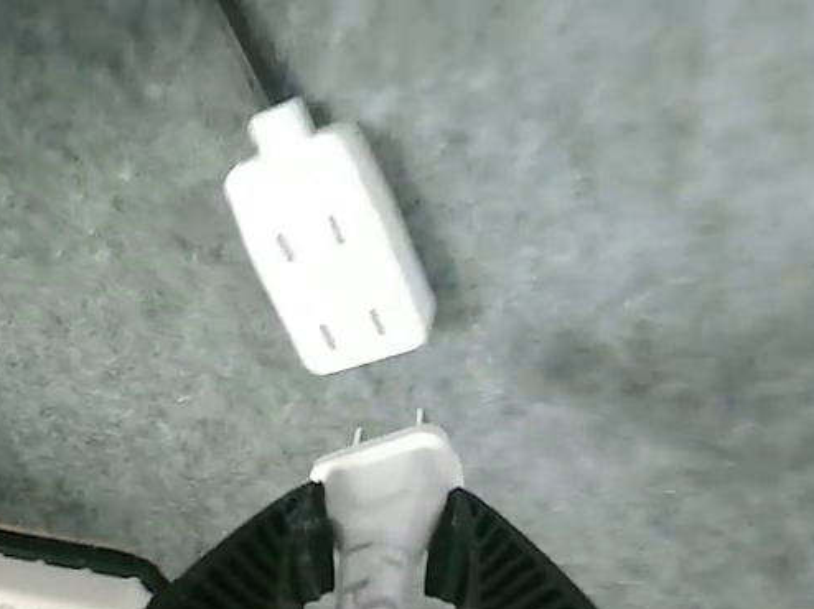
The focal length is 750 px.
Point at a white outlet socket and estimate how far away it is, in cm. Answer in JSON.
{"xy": [328, 247], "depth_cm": 15.8}
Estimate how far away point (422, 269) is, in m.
0.182
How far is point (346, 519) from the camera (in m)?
0.129
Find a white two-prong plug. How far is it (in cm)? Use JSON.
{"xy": [383, 474], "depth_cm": 13.1}
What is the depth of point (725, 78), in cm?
15.5
